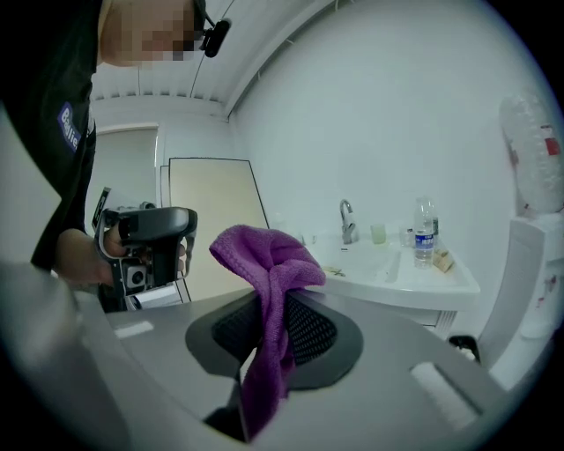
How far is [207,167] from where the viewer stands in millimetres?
1258

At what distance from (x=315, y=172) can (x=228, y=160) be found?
3.479 feet

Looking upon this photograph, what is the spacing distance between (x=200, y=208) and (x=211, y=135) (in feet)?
4.057

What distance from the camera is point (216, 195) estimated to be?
1250 millimetres

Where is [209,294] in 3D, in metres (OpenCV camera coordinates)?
(-0.605, 0.601, 0.962)

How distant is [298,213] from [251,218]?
1.774 feet

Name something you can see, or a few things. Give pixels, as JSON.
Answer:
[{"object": "water bottle", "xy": [425, 233]}]

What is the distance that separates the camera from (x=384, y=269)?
45.3 cm

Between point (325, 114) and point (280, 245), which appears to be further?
point (325, 114)

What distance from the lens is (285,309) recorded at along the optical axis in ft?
0.304

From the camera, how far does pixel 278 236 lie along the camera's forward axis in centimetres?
11.3

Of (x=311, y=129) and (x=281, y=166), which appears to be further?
(x=281, y=166)

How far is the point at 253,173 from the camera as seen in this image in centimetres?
154.8

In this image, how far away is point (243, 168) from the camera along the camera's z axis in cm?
152.3

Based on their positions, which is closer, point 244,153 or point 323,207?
point 323,207

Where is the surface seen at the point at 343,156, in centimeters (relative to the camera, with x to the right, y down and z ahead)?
(40.3, -43.6, 77.3)

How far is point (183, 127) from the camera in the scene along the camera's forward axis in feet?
4.437

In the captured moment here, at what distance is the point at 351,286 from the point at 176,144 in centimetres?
215.1
